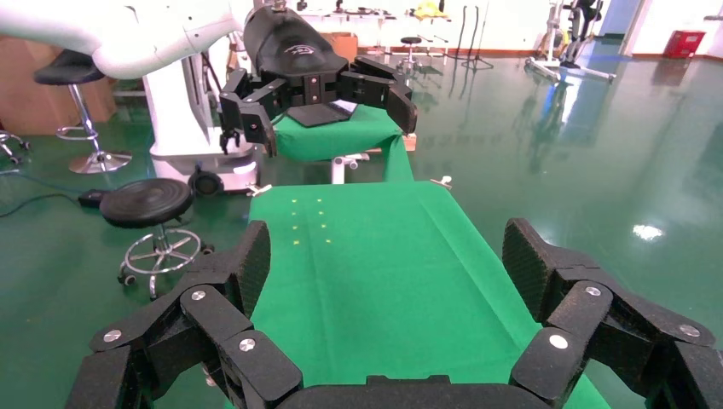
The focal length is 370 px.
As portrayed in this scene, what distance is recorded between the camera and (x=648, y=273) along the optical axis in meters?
1.68

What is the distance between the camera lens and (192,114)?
1736 millimetres

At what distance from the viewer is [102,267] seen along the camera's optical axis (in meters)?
1.52

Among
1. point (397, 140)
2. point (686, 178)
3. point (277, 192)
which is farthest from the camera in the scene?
point (686, 178)

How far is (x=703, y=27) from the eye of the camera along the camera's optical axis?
4860 mm

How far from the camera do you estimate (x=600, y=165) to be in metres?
2.54

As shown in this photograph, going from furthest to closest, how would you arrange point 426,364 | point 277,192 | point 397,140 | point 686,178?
point 686,178 → point 397,140 → point 277,192 → point 426,364

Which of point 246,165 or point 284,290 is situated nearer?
point 284,290

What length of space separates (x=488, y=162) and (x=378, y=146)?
4.465 ft

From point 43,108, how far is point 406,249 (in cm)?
294.8

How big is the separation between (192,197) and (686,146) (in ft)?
11.28

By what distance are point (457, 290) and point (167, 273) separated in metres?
1.18

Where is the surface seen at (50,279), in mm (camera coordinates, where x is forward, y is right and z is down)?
(1459, -1242, 283)

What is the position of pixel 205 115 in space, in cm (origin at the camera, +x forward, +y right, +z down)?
(182.8, -78.0, -46.1)

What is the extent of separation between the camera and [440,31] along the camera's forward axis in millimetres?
4530

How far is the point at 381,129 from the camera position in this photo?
1446 mm

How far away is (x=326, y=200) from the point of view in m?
1.00

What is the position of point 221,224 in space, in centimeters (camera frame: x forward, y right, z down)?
(177.3, -68.2, 7.6)

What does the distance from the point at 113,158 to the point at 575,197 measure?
285.3 cm

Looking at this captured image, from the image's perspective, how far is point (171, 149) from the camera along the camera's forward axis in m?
1.79

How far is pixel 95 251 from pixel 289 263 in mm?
1302

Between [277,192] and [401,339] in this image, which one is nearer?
[401,339]

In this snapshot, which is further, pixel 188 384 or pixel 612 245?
pixel 612 245
